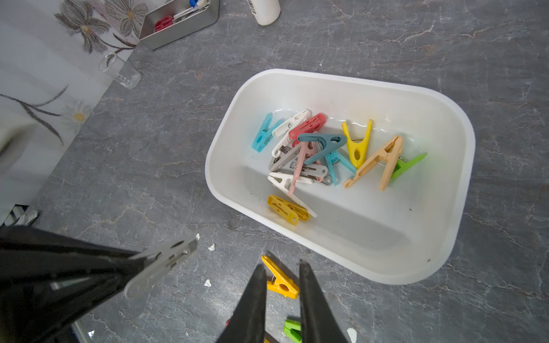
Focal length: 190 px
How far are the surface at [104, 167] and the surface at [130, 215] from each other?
about 15.1 cm
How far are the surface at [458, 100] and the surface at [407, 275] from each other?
about 20.4 cm
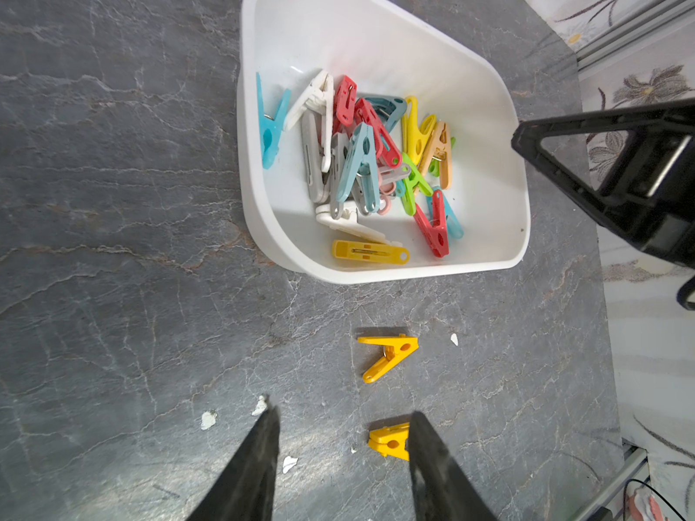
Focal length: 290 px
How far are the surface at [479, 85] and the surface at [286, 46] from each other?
about 16.9 cm
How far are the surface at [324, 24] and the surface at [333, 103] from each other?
about 4.4 cm
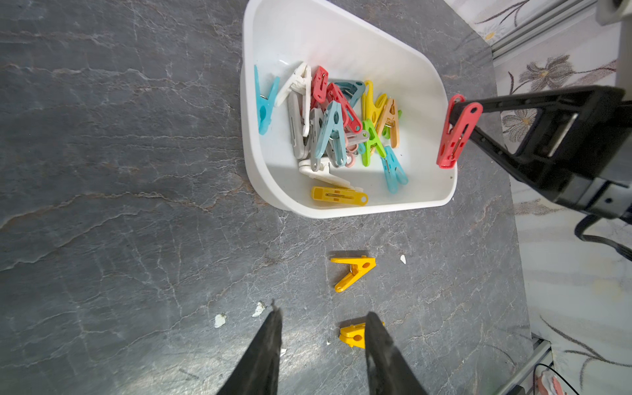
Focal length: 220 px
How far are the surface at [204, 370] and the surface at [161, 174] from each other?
about 13.5 cm
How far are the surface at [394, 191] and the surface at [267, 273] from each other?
about 17.9 cm
